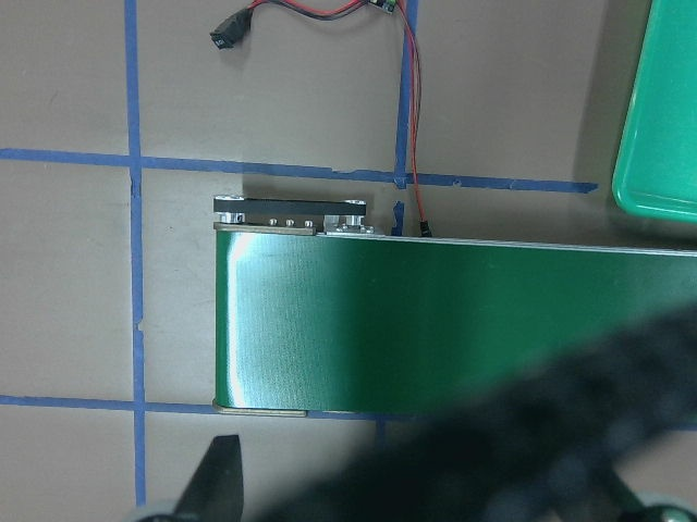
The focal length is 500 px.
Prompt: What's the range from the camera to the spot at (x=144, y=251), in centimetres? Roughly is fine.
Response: ~47 centimetres.

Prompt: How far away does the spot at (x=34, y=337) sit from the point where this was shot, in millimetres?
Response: ~484 millimetres.

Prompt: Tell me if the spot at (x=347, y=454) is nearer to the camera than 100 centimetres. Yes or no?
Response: Yes.

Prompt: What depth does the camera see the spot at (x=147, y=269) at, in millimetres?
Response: ~474 millimetres.

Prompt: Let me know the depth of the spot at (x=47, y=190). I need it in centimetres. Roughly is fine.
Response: ~46 centimetres.

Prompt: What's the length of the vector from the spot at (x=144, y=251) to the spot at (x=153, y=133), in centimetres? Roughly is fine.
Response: ~11 centimetres.

